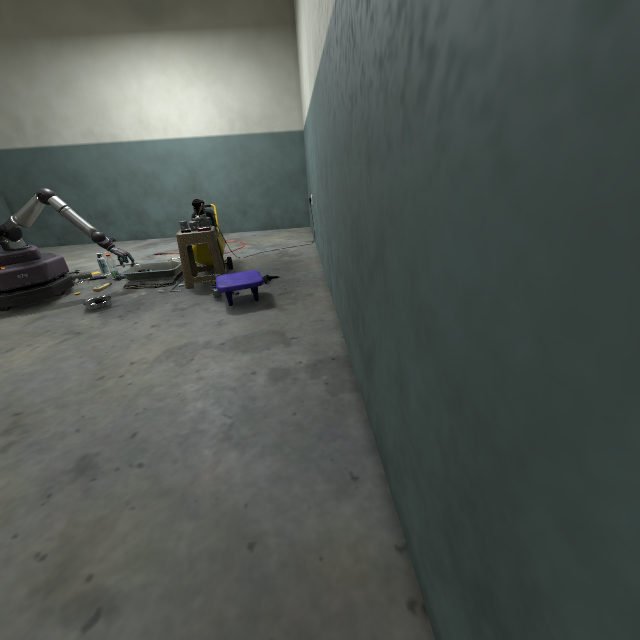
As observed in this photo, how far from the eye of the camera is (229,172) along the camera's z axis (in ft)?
12.14

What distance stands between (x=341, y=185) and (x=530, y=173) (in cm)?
90.7

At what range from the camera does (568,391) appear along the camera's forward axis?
0.19m

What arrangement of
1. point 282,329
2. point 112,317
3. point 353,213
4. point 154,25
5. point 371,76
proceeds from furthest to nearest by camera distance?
point 154,25, point 112,317, point 282,329, point 353,213, point 371,76

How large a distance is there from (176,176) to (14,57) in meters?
1.75

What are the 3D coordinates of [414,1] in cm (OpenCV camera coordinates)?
(10.9, -36.9, 35.5)

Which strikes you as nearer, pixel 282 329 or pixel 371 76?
pixel 371 76

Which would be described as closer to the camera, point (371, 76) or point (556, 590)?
point (556, 590)

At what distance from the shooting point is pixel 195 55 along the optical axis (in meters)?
3.21

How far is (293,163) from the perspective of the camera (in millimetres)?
3713

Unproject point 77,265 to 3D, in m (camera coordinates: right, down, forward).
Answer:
(-2.300, -0.517, 2.911)

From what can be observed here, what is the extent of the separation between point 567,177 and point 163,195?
437.1cm

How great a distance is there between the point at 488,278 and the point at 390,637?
0.59m

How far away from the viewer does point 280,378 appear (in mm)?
1124

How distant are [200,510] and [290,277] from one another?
165.9cm

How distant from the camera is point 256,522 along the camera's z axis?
66.6 cm

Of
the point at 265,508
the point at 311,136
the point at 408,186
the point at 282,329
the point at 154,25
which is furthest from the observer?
the point at 154,25

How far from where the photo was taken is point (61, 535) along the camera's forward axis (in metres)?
0.67

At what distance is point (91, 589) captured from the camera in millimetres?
574

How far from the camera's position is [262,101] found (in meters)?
3.42

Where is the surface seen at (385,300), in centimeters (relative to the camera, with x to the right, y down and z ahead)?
(12.9, -3.8, 60.2)

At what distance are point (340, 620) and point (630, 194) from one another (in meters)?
0.68
